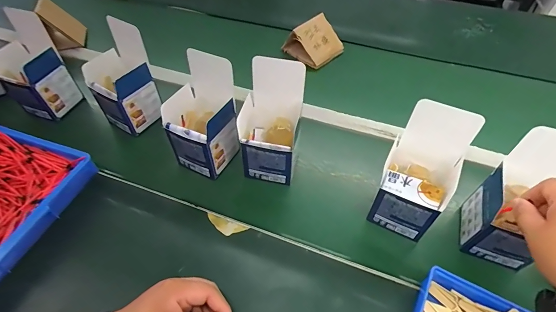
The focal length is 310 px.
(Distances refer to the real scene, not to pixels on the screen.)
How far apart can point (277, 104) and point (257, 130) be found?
0.06 meters

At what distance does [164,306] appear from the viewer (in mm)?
339

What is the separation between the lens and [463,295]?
0.39 meters

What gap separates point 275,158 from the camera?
18.98 inches

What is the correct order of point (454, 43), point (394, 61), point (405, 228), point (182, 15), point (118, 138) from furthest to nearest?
1. point (182, 15)
2. point (454, 43)
3. point (394, 61)
4. point (118, 138)
5. point (405, 228)

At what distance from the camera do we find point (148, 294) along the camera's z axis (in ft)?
1.16

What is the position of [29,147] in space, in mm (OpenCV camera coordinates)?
(-398, -13, 505)

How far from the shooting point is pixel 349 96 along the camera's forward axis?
780mm

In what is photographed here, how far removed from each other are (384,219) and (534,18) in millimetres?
725

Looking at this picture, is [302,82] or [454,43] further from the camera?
[454,43]

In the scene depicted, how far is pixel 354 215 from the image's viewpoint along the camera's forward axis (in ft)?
1.67

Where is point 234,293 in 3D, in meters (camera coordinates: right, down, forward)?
(-0.061, 0.194, 0.443)

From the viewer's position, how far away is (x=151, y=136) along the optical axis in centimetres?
59.9

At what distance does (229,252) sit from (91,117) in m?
0.39

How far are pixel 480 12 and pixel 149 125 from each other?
86.1 cm

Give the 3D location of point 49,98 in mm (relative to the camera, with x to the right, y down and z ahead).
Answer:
(-435, -110, 600)

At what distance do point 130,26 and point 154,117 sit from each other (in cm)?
16.7

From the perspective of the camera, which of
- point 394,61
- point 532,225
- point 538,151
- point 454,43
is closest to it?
point 532,225

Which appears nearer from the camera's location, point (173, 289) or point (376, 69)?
point (173, 289)

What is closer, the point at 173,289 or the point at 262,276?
the point at 173,289

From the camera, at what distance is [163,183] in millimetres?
566

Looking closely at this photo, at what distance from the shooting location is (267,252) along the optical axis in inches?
18.27

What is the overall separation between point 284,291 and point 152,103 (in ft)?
1.35
